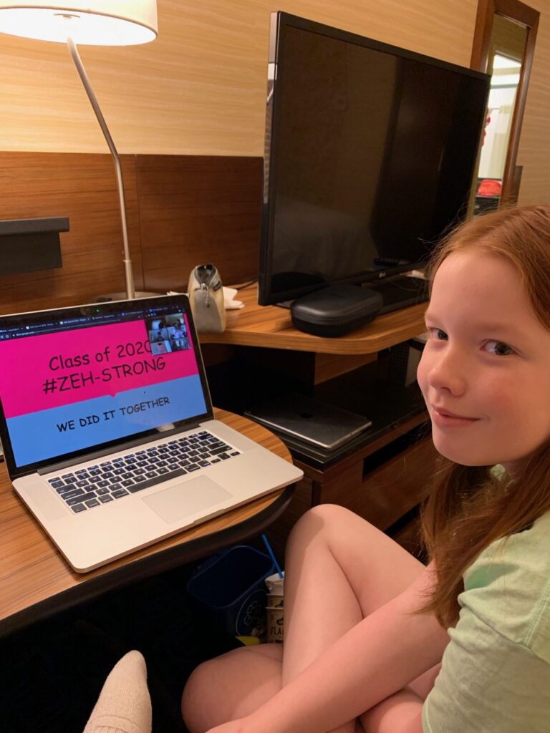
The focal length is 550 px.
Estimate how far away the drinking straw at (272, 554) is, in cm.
128.0
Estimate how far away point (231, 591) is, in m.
1.265
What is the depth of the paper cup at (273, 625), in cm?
116.3
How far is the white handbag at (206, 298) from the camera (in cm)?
109.6
